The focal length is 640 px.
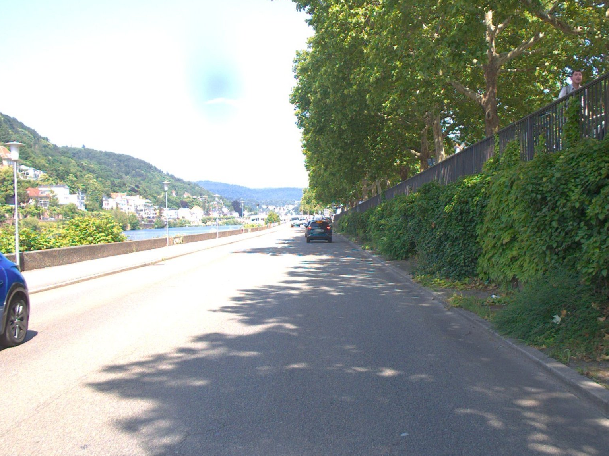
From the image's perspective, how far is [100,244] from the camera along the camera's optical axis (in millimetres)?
29003

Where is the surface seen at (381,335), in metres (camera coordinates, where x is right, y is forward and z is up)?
(0.95, 7.84, -1.27)

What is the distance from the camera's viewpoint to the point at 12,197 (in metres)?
20.6

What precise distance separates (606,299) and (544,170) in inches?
69.0

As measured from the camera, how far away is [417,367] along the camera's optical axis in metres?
6.22

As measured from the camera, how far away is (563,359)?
5.94 meters

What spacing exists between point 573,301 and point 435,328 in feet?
6.14

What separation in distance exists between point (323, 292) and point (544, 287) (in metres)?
5.49

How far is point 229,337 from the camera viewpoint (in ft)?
25.6

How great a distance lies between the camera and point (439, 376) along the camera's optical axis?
5.88 metres

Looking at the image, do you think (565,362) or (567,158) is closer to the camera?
(565,362)

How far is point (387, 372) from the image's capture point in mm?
6058

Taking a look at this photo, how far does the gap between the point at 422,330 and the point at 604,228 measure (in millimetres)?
2534

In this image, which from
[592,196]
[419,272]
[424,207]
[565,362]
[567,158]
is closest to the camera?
[565,362]

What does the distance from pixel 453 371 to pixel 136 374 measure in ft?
9.66

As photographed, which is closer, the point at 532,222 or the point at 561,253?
the point at 561,253

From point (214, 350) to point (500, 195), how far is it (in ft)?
21.7

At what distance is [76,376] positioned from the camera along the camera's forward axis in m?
5.97

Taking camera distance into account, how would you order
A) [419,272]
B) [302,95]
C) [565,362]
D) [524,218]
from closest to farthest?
[565,362], [524,218], [419,272], [302,95]

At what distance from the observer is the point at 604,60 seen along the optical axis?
812 cm

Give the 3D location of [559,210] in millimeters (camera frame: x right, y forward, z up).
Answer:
(3121, 7710, 203)

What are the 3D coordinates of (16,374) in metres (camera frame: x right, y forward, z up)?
(-2.73, 6.24, -1.33)
